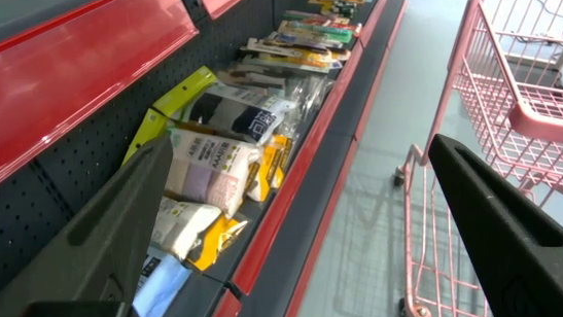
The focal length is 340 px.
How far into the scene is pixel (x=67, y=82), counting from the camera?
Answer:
approx. 14.9 centimetres
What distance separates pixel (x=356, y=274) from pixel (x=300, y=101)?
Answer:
approx. 58.0 centimetres
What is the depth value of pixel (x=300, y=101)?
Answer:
approx. 75.6 centimetres
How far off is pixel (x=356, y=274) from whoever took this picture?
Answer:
approx. 102.7 centimetres
